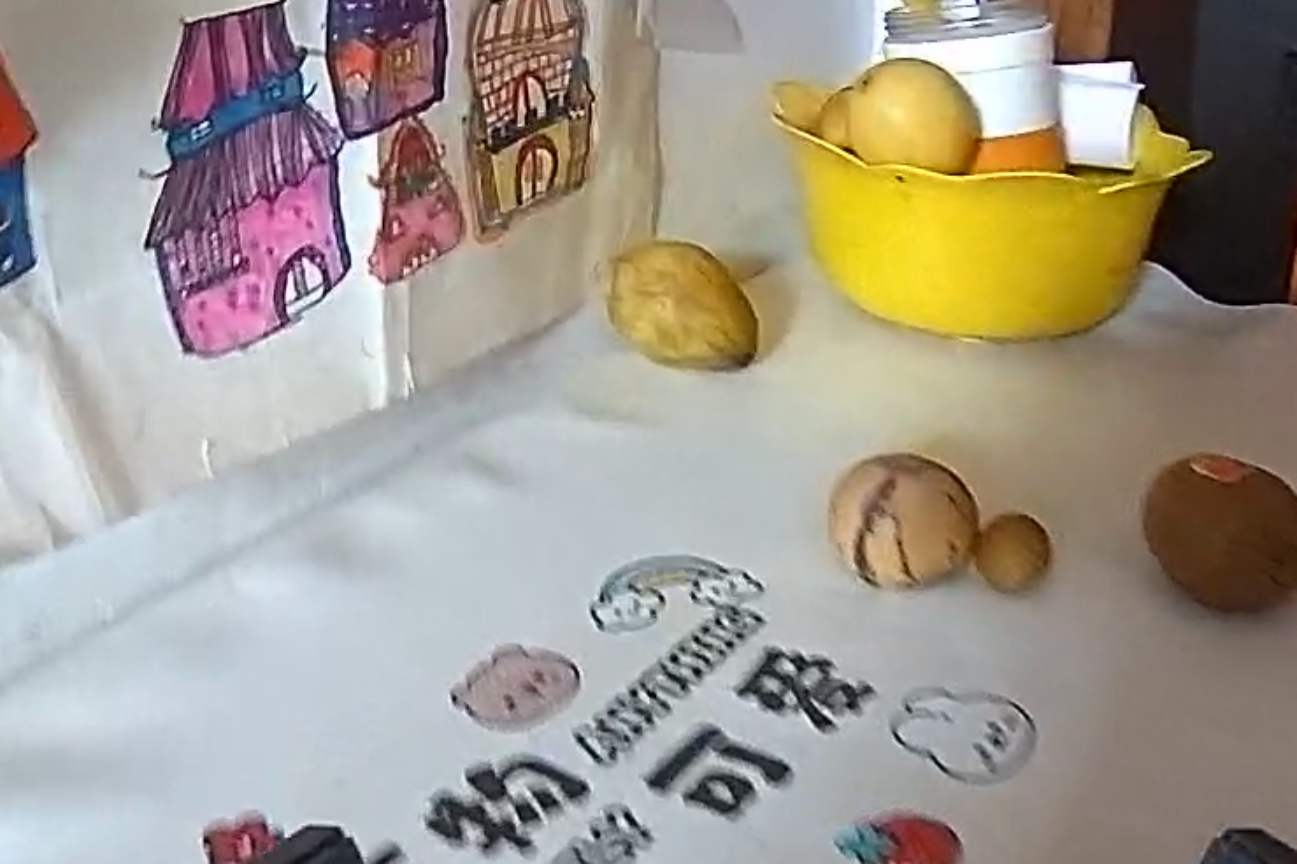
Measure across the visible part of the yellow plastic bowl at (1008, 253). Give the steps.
Physical size ≈ 16.9 cm
Edges: (803, 204), (1151, 230)
Apparent size = sqrt((1151 - 803)^2 + (230 - 204)^2) = 349 px
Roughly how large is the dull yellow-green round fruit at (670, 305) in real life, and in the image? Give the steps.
Physical size ≈ 6.5 cm
Edges: (606, 305), (750, 305)
Apparent size = 750 - 606 = 144 px
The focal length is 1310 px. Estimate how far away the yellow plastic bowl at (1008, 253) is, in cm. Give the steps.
Depth = focal length * physical size / apparent size = 1310 * 16.9 / 349 = 63.4 cm
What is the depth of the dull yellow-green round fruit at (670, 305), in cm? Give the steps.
Depth = focal length * physical size / apparent size = 1310 * 6.5 / 144 = 59.1 cm
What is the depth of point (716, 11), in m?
0.609
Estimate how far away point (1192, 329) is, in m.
0.668
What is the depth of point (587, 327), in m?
0.585
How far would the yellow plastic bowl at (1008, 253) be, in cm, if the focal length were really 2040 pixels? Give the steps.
Depth = focal length * physical size / apparent size = 2040 * 16.9 / 349 = 98.8 cm
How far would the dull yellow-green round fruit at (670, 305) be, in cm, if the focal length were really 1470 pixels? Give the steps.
Depth = focal length * physical size / apparent size = 1470 * 6.5 / 144 = 66.4 cm
